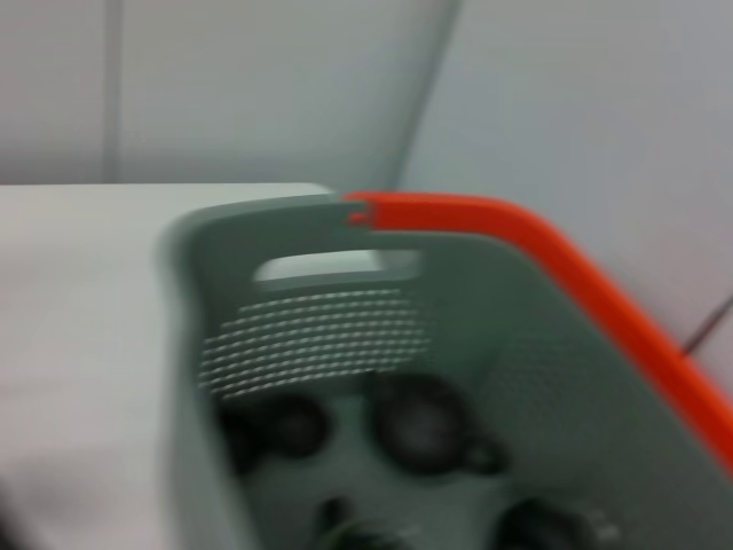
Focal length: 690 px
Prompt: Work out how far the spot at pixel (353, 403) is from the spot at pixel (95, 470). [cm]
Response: 18.3 cm.

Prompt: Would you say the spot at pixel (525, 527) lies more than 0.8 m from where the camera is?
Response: No.

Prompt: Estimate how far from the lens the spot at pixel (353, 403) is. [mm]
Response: 528 mm.

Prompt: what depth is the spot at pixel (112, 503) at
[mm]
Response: 431 mm.

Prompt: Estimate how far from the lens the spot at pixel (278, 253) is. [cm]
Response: 38.6 cm.

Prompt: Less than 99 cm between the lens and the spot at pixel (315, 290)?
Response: Yes.

